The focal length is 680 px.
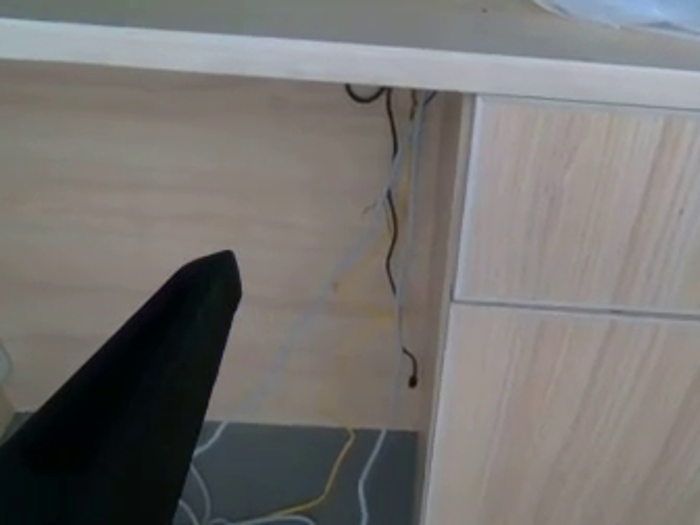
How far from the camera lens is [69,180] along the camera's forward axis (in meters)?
0.970

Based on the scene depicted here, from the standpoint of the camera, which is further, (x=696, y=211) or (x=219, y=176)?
(x=219, y=176)

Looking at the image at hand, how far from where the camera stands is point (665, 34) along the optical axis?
31.0cm

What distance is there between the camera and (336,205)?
0.946m

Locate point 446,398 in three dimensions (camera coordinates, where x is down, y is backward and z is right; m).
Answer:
(0.089, -0.440, 0.064)

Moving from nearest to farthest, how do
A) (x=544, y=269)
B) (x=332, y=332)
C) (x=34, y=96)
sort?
(x=544, y=269), (x=34, y=96), (x=332, y=332)

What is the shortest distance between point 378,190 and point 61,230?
453mm

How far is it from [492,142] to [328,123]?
573 millimetres

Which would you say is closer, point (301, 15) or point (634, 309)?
point (301, 15)

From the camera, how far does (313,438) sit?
125.1cm

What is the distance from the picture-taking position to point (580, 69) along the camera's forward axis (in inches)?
11.23

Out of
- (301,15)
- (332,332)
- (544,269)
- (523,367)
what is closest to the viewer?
(301,15)

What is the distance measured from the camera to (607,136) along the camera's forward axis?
0.989 feet

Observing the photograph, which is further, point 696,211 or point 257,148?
point 257,148

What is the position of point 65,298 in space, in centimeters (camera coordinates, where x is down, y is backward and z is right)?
(5.9, -112.7, -42.9)

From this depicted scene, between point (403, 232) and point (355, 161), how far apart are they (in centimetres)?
11.7

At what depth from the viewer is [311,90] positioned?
84.4cm

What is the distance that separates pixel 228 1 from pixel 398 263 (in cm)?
66.9

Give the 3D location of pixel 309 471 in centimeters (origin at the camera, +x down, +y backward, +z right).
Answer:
(36.8, -120.6, -6.8)

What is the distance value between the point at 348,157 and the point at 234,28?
1.938 ft

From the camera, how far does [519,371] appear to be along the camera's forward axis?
1.360 feet

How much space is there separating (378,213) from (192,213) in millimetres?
254

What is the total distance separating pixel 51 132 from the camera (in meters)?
0.924
